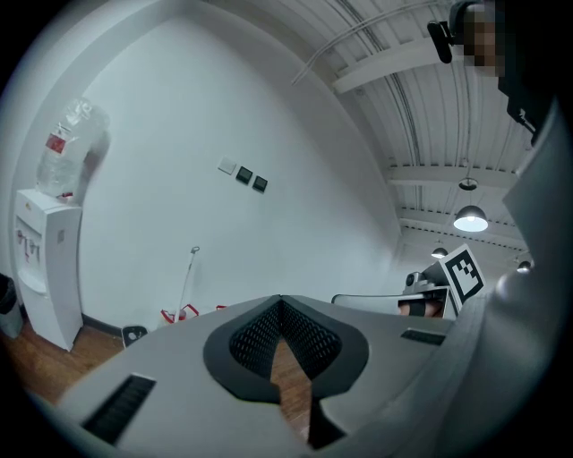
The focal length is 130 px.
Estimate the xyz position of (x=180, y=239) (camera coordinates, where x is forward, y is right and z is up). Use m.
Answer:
(0.630, -0.572, -0.064)

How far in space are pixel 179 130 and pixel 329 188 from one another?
125.1cm

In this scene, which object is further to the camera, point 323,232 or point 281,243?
point 323,232

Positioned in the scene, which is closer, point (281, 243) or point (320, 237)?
point (281, 243)

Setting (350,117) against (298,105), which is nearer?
(298,105)

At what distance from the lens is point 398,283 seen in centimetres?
358.7

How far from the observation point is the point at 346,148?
4.443 ft

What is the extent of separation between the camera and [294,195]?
1.030 m

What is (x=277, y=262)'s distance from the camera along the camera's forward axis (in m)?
1.035

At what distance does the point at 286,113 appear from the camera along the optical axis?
86.6cm

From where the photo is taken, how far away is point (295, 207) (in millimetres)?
1050

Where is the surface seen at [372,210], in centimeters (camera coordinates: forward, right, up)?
(197.3, 141.8, 27.8)

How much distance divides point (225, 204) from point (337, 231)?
3.894 ft

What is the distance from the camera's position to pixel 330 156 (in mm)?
1218

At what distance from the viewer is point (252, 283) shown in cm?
93.1

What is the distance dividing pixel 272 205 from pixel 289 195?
16.6 cm

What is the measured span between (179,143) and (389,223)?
3.839 m
